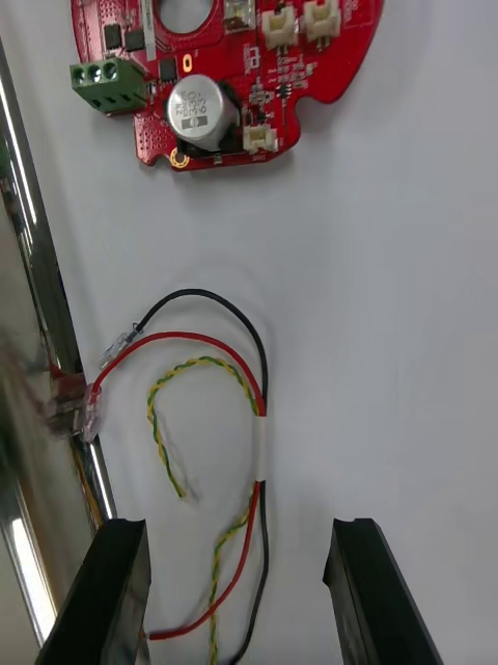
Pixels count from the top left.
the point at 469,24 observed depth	0.111 m.
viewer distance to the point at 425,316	0.129 m.
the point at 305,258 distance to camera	0.130 m.
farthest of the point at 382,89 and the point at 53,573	The point at 53,573.
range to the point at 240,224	0.131 m.
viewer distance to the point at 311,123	0.122 m.
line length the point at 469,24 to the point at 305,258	0.076 m.
